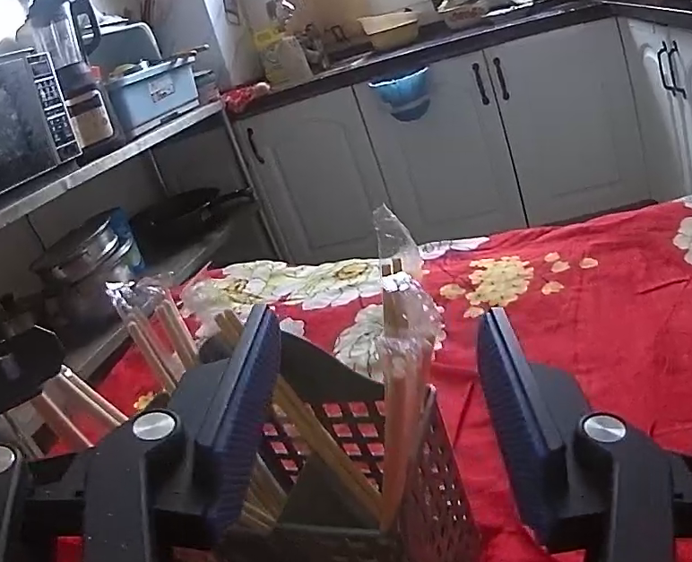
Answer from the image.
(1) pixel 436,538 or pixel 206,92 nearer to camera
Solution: pixel 436,538
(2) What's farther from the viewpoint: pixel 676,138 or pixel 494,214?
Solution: pixel 494,214
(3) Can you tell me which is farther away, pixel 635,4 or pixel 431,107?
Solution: pixel 431,107
